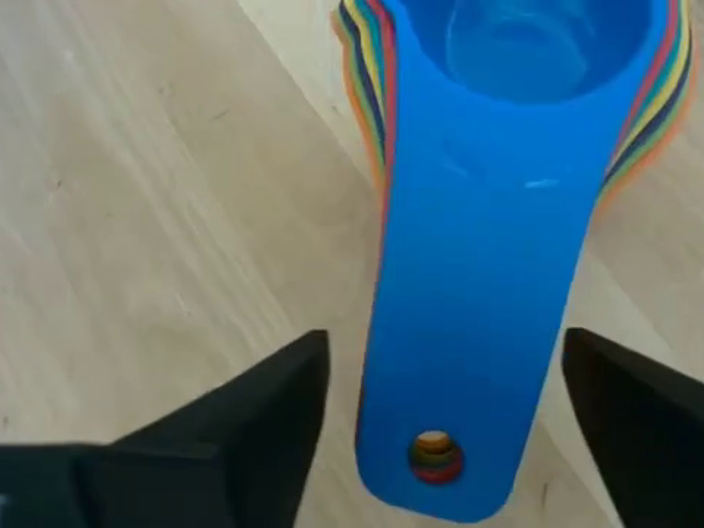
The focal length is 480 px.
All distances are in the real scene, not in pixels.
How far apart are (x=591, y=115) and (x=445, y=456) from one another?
68mm

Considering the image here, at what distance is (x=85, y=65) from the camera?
0.196 meters

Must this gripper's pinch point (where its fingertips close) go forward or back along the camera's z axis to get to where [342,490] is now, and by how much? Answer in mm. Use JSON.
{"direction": "forward", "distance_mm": 30}

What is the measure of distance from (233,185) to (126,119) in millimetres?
53

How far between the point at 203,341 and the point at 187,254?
1.21 inches

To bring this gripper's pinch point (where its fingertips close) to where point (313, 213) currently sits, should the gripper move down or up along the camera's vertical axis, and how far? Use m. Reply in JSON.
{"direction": "up", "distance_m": 0.036}

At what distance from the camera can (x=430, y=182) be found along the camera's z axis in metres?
0.084

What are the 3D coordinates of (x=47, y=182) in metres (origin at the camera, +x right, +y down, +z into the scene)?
(-0.111, -0.030, 0.184)

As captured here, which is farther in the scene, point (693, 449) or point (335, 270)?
point (335, 270)

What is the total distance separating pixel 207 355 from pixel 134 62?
0.121 meters

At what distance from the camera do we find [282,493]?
7.8 cm

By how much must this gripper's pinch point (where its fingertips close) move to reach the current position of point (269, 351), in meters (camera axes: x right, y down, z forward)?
(-0.047, 0.008, 0.045)

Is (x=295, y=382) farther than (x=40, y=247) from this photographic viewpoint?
No

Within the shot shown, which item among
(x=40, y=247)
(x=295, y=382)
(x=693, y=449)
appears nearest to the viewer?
(x=693, y=449)

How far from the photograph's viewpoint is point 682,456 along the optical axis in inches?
2.46

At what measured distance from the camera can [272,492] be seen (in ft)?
0.241

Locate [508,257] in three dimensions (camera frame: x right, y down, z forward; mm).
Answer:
(28, -1, 81)

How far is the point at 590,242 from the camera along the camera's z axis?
14.3cm

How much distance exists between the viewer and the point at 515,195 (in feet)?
0.267

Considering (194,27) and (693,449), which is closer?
(693,449)

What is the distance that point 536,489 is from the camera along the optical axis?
0.418 ft

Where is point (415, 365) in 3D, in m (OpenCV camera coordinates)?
(0.012, 0.019, 0.085)

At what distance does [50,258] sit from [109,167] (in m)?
0.038

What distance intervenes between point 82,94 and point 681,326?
0.227 m

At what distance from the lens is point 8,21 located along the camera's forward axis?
20.9 centimetres

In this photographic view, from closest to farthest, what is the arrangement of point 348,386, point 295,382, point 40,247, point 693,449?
point 693,449 → point 295,382 → point 348,386 → point 40,247

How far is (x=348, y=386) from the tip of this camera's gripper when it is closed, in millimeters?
47
